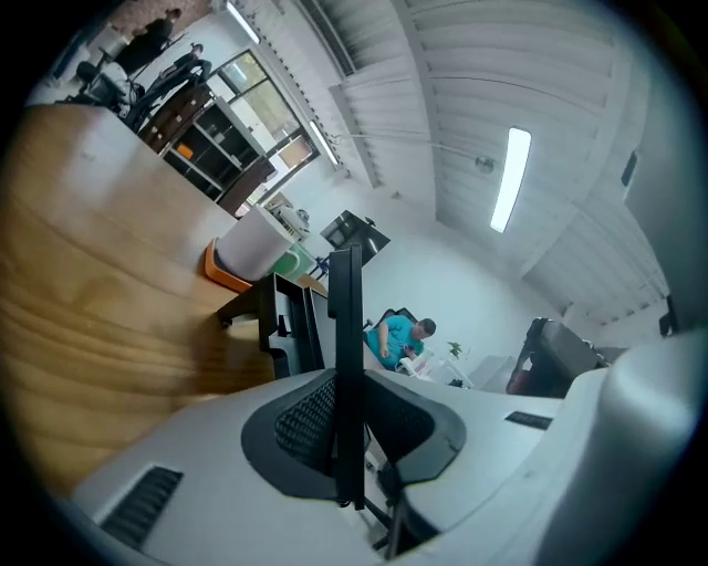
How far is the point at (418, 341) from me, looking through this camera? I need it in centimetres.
About 176.2 cm.

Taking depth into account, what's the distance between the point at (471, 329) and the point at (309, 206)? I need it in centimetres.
About 456.1 cm.

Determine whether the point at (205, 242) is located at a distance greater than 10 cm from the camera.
Yes.

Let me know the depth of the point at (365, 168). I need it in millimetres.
About 3305 mm.

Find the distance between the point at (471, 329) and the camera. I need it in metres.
About 1.954 m.

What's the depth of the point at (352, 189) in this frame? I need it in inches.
About 156.2 in.

